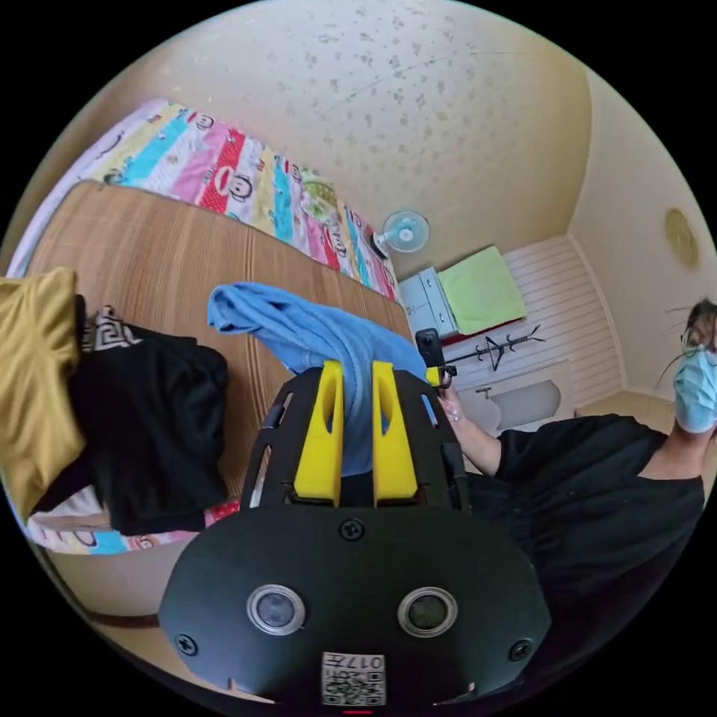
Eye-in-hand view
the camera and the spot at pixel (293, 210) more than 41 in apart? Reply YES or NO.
NO
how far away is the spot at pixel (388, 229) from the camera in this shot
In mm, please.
About 1342 mm
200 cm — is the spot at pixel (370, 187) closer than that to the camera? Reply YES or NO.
YES
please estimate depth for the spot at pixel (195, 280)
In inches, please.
About 14.0 in
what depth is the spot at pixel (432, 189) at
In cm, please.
About 121.1 cm
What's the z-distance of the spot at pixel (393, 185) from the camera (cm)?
About 115.6 cm
